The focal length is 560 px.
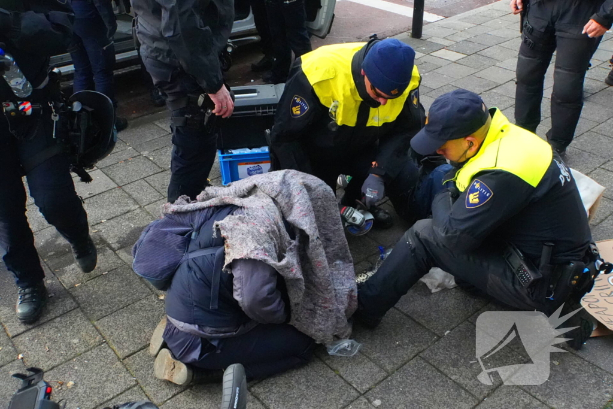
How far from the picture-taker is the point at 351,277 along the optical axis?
289 centimetres

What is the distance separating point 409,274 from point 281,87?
6.30ft

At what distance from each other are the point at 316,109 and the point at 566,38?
6.21 feet

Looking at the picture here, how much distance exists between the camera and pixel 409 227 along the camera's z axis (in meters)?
3.64

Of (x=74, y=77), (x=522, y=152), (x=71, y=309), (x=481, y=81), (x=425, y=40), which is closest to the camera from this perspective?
(x=522, y=152)

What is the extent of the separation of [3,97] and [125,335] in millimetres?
1260

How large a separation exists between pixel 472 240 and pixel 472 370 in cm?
63

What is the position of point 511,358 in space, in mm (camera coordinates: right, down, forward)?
(971, 728, 2641)

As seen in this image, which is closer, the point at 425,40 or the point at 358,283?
the point at 358,283

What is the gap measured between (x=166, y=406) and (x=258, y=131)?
205 cm

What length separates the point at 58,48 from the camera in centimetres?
259

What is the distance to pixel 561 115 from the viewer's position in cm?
399

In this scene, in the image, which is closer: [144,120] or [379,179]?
[379,179]

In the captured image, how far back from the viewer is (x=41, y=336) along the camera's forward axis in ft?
9.30

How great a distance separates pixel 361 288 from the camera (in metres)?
2.83

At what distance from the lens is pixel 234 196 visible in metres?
2.65

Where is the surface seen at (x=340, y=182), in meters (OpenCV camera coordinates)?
(0.24, -0.16, 4.00)

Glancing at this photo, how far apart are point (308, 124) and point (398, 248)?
90 centimetres

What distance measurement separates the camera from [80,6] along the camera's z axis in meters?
4.23

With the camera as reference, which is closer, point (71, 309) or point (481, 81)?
point (71, 309)

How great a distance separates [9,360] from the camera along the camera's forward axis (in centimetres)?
270

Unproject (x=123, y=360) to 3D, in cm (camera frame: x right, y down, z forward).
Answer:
(-88, 75, 267)

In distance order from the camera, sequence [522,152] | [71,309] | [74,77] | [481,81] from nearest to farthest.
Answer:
[522,152] < [71,309] < [74,77] < [481,81]
